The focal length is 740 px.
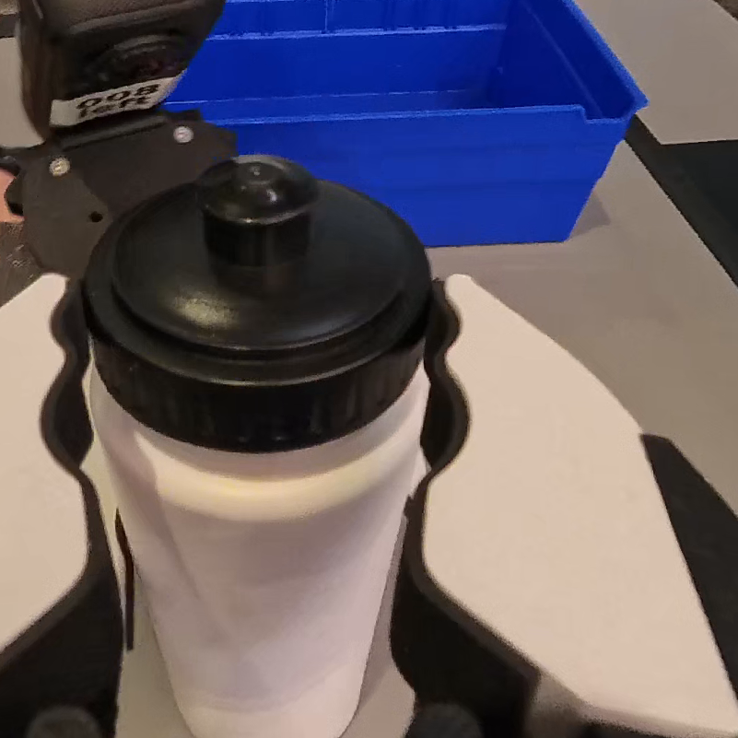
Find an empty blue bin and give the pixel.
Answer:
(415, 106)

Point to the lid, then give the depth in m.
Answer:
[257,326], 0.120 m

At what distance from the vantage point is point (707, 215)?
1.684 feet

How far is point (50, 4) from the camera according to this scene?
142 mm

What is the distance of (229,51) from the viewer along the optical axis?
0.53 metres

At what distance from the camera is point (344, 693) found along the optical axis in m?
0.23

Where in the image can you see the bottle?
(262, 585)
